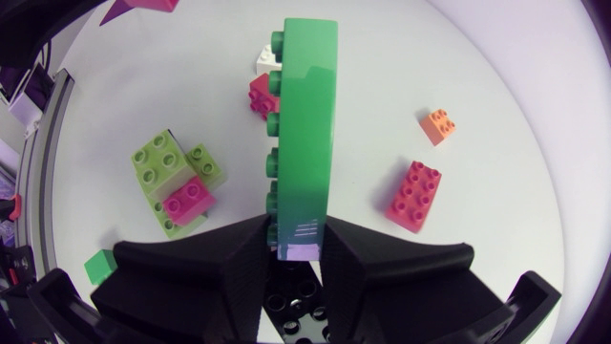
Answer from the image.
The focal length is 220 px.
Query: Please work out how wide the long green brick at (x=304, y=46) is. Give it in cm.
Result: approx. 2.0 centimetres
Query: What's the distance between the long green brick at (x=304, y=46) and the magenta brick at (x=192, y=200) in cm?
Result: approx. 10.8 centimetres
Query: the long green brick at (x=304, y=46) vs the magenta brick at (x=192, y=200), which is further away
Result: the magenta brick
